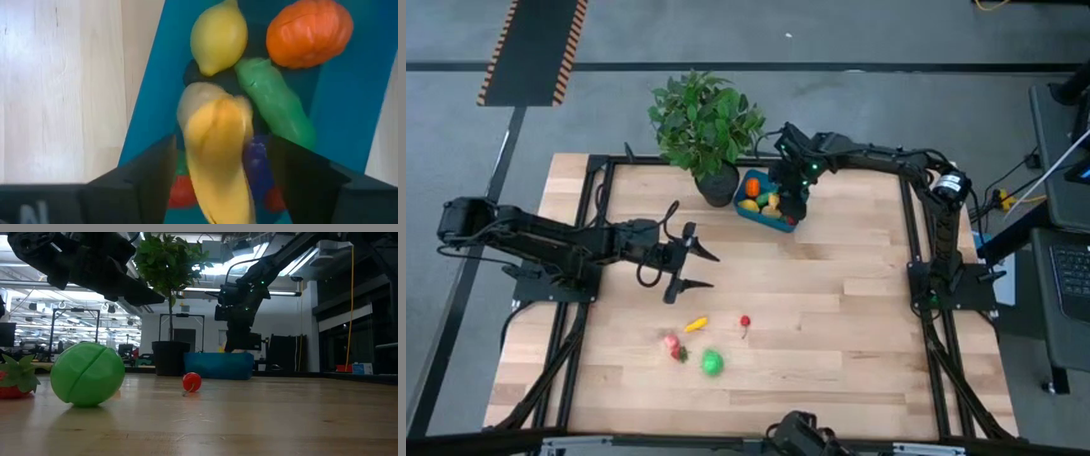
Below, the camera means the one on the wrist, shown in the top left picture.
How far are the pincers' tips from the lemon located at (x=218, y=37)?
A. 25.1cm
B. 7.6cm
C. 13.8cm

B.

